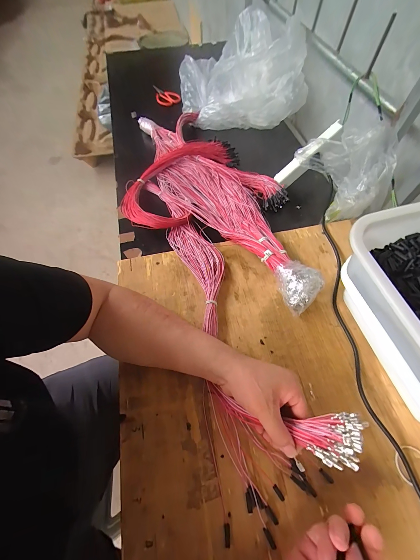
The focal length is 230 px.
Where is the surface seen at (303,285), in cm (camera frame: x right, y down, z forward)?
(15.6, 1.0, 39.2)

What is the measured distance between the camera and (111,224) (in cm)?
137.6

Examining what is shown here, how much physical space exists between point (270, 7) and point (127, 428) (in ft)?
4.20

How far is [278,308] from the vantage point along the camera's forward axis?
0.44m

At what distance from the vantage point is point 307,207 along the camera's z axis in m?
0.62

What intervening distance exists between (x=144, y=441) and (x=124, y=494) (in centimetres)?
6.3

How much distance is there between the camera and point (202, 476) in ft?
1.06

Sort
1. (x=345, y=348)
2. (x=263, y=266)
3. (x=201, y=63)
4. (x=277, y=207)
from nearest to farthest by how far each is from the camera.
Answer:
(x=345, y=348) < (x=263, y=266) < (x=277, y=207) < (x=201, y=63)

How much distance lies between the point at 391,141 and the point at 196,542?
72.2 cm

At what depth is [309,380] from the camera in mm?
379

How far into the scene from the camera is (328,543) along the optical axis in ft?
0.79

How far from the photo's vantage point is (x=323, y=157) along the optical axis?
0.57 m

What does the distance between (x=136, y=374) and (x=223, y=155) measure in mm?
650

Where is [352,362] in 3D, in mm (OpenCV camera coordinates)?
(236, 136, 389)

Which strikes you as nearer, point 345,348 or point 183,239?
point 345,348

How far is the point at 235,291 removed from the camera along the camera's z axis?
0.46 metres

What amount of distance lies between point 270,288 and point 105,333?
12.07 inches

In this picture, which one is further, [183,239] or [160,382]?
[183,239]

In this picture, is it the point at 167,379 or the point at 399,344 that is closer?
the point at 399,344

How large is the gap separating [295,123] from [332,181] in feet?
1.68

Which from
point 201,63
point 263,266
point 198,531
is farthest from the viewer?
point 201,63

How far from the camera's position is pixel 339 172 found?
22.76 inches

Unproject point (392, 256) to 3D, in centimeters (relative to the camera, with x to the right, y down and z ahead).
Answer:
(27.5, -3.6, 35.4)
